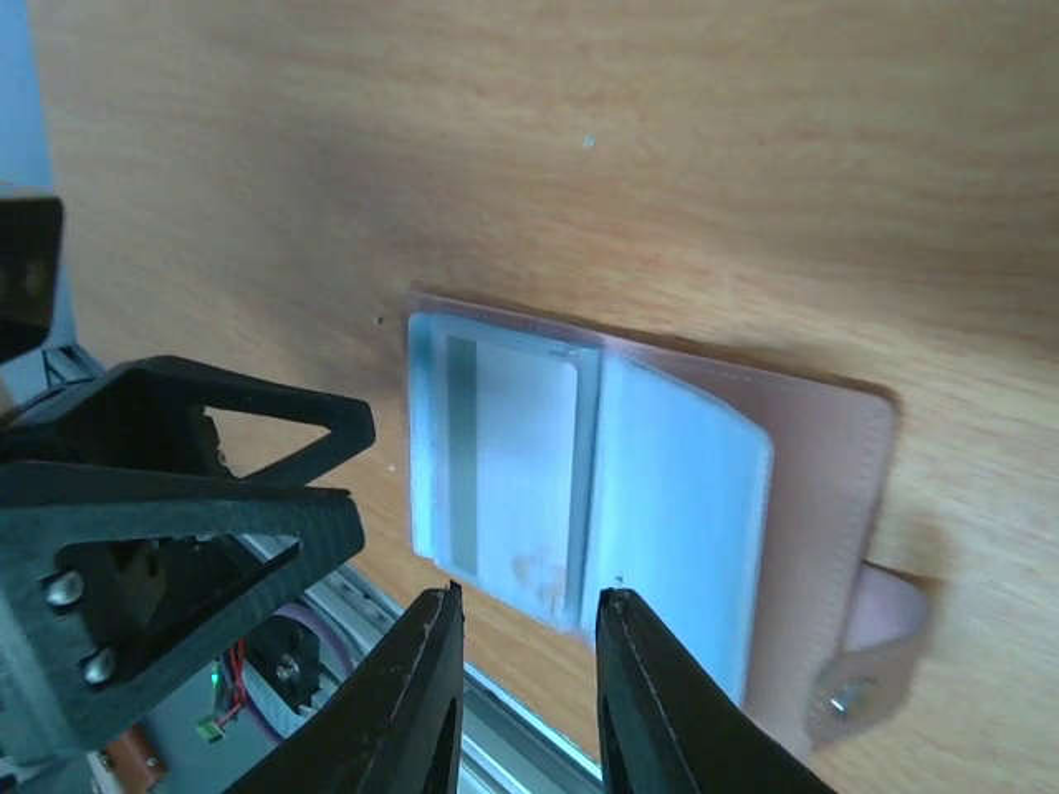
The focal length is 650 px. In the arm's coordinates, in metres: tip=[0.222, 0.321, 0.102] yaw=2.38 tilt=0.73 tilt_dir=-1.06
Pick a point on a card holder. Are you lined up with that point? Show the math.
Card holder: pixel (833, 652)
Spot straight below the gripper: (738, 479)
Offset right in the picture ≈ 0.019 m
Offset up in the picture ≈ -0.046 m
Picture right, in the arm's axes = (cos(yaw), sin(yaw)) = (cos(2.38), sin(2.38)) = (-0.724, 0.690)
Picture up, in the arm's axes = (-sin(yaw), cos(yaw)) = (-0.690, -0.724)
Move = offset right * picture right + offset up * picture up = 0.019 * (-0.724, 0.690) + (-0.046) * (-0.690, -0.724) = (0.018, 0.046) m
Target = tip + move = (0.222, 0.321) + (0.018, 0.046) = (0.240, 0.367) m
Length of the move = sqrt(0.018^2 + 0.046^2) = 0.049 m
Lined up (within 0.02 m)? 0.049 >= 0.02, so no
